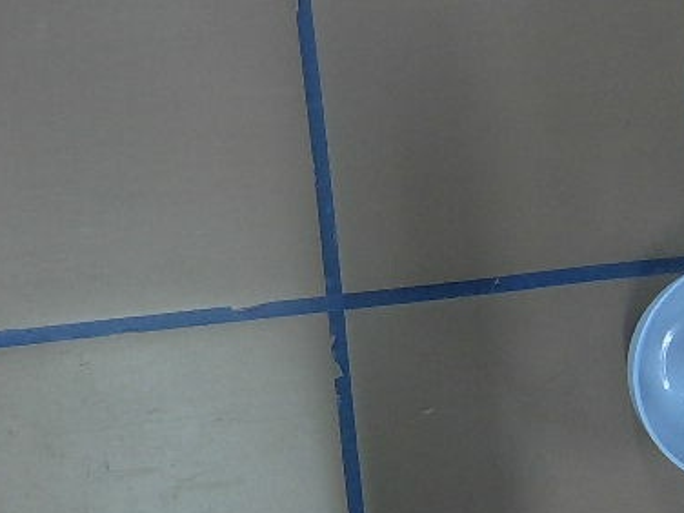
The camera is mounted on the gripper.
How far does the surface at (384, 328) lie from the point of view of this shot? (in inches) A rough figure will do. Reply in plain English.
I'd estimate 21 in.
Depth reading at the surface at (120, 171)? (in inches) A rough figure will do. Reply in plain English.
Somewhere near 20 in.
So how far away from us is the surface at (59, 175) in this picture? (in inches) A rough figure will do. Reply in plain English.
Around 20 in.
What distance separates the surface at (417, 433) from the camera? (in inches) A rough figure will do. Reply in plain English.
About 21 in from the camera.
